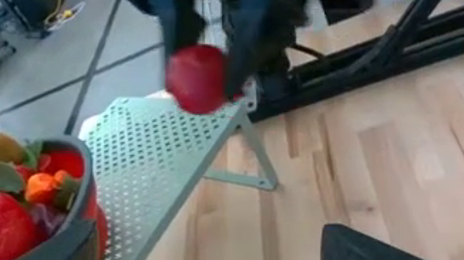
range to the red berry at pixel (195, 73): 30.1 cm.
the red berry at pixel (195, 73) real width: 4.0 cm.
